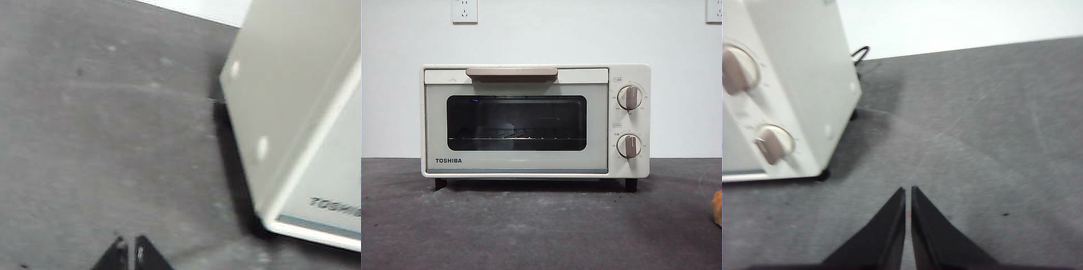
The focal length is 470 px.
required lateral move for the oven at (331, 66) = right
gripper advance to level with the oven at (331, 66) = 13.8 cm
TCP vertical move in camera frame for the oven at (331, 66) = up
